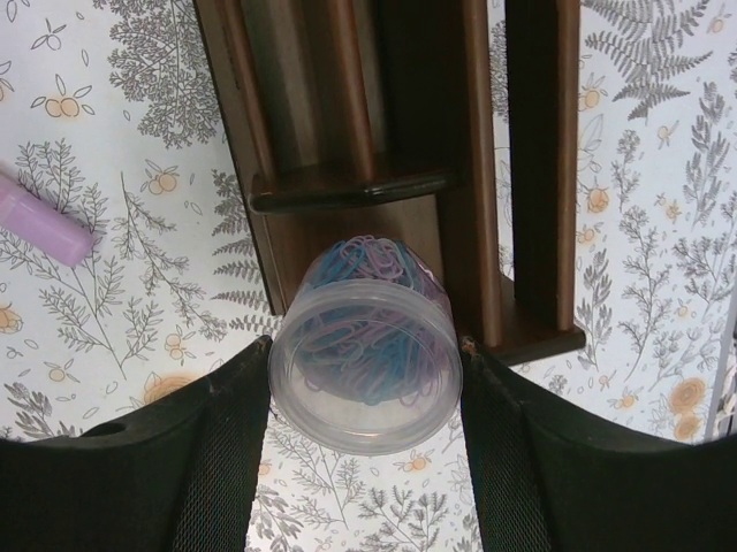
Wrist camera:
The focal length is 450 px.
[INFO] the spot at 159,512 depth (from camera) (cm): 6.4
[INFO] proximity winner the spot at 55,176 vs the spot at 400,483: spot at 55,176
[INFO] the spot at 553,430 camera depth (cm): 6.8
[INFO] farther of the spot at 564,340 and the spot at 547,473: spot at 564,340
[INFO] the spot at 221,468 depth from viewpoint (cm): 8.7
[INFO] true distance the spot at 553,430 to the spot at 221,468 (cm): 6.1
